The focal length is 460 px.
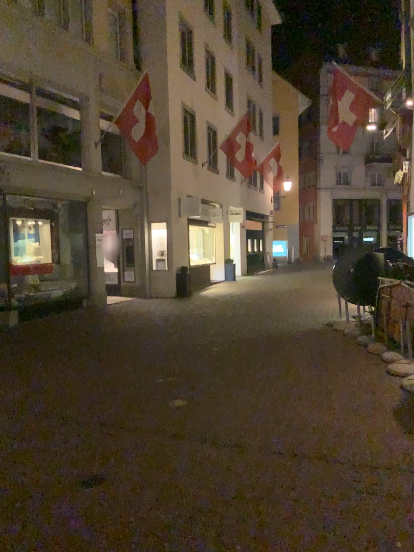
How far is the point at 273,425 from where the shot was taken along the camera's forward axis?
3641 mm

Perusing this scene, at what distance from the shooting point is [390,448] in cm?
306

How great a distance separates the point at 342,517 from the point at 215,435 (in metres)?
1.31

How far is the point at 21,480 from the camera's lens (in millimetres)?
3141

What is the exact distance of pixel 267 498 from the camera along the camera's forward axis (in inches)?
105

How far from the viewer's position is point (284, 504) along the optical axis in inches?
102

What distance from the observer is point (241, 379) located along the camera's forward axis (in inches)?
191

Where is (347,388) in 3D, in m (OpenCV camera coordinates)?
(1.32, 1.10, 4.30)

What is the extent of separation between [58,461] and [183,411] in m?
1.15

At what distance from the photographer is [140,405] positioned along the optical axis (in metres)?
4.38

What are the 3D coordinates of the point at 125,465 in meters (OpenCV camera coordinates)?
(-0.57, 1.37, 3.21)

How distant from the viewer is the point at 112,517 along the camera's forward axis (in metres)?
2.63

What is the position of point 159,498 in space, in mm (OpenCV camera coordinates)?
(-280, 1374, 2773)

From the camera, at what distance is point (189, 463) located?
315 cm
